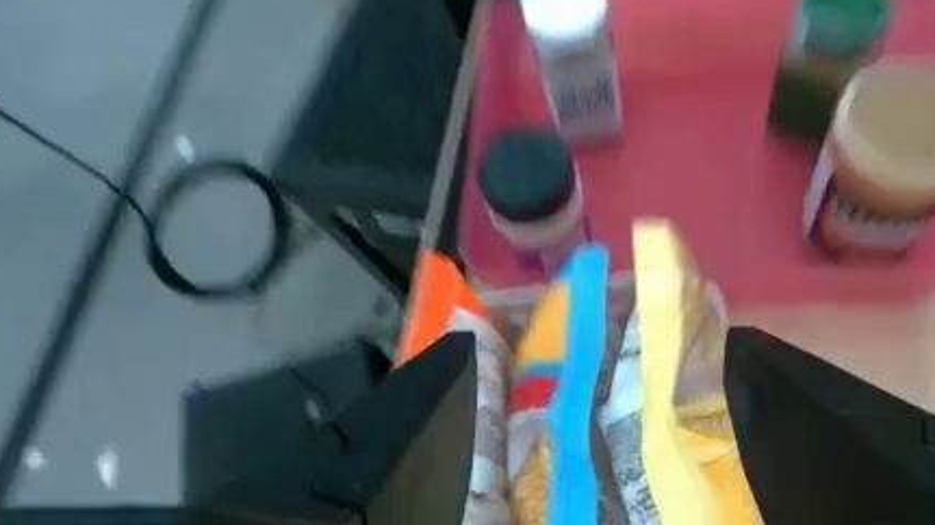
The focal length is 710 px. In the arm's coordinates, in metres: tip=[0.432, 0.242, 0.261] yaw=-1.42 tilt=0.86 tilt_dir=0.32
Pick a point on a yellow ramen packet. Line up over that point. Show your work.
Yellow ramen packet: at (682, 428)
Spot straight below the gripper: (646, 480)
Offset right in the picture ≈ 0.012 m
Offset up in the picture ≈ 0.015 m
Picture right, in the arm's axes = (cos(yaw), sin(yaw)) = (cos(-1.42), sin(-1.42)) = (0.150, -0.989)
Picture up, in the arm's axes = (-sin(yaw), cos(yaw)) = (0.989, 0.150)
Move = offset right * picture right + offset up * picture up = 0.012 * (0.150, -0.989) + 0.015 * (0.989, 0.150) = (0.017, -0.010) m
New position = tip + move = (0.432, 0.242) + (0.017, -0.010) = (0.449, 0.232) m
Length of the move = sqrt(0.017^2 + (-0.010)^2) = 0.01972 m
Lined up before moving (within 0.02 m)? 0.01972 < 0.02, so yes
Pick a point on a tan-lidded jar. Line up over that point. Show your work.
Tan-lidded jar: at (892, 157)
Spot straight below the gripper: (646, 480)
Offset right in the picture ≈ 0.107 m
Offset up in the picture ≈ 0.124 m
Picture right, in the arm's axes = (cos(yaw), sin(yaw)) = (cos(-1.42), sin(-1.42)) = (0.150, -0.989)
Picture up, in the arm's axes = (-sin(yaw), cos(yaw)) = (0.989, 0.150)
Move = offset right * picture right + offset up * picture up = 0.107 * (0.150, -0.989) + 0.124 * (0.989, 0.150) = (0.139, -0.087) m
New position = tip + move = (0.432, 0.242) + (0.139, -0.087) = (0.571, 0.155) m
Length of the move = sqrt(0.139^2 + (-0.087)^2) = 0.164 m
Lined up before moving (within 0.02 m)? 0.164 >= 0.02, so no
